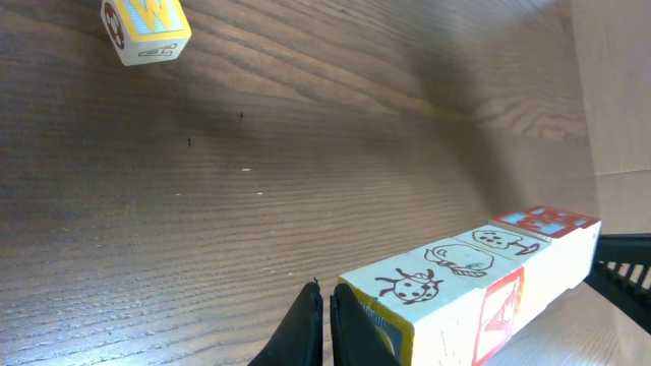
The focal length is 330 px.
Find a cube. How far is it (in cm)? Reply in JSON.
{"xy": [145, 23], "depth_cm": 15.6}
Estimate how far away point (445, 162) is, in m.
0.361
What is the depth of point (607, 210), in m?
0.733
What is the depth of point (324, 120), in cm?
26.0
